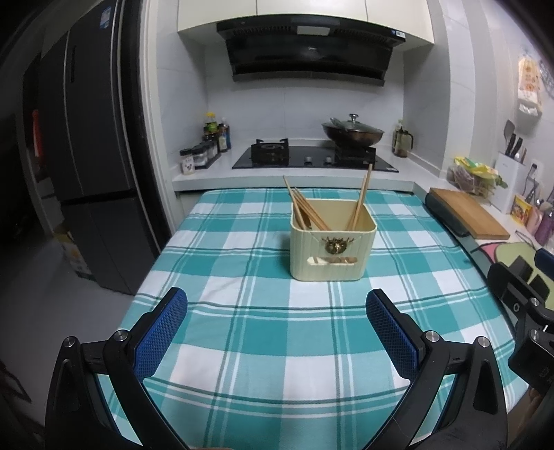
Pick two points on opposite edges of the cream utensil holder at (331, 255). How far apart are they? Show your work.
Actual size ≈ 15.4 cm
Edges: (290, 239), (373, 241)
Size in the image = √((373 - 290)² + (241 - 239)²) = 83 px
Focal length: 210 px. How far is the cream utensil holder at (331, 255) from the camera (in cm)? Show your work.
Depth = focal length × actual size / size in the image = 210 × 15.4 / 83 = 39.0 cm
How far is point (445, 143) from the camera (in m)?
0.72
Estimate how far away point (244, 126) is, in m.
1.22
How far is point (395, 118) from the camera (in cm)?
110.2
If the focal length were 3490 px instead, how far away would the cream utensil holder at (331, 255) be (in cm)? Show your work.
Depth = focal length × actual size / size in the image = 3490 × 15.4 / 83 = 647.5 cm
